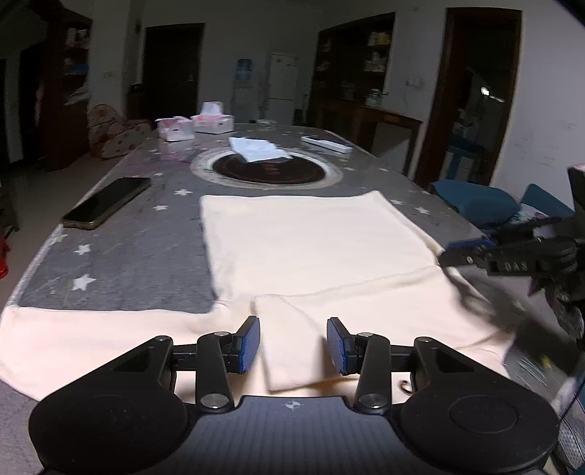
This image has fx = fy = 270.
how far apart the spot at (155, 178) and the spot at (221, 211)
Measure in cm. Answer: around 21.4 centimetres
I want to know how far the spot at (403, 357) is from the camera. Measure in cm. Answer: around 8.9 centimetres
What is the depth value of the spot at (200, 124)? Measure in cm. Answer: around 77.6 centimetres
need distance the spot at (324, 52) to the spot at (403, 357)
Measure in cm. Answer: around 523.0 centimetres
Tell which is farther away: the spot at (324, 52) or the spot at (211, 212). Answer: the spot at (324, 52)
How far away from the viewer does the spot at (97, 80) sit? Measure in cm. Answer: around 249.9 centimetres
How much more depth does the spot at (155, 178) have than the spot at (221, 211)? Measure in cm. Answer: around 10.9 centimetres
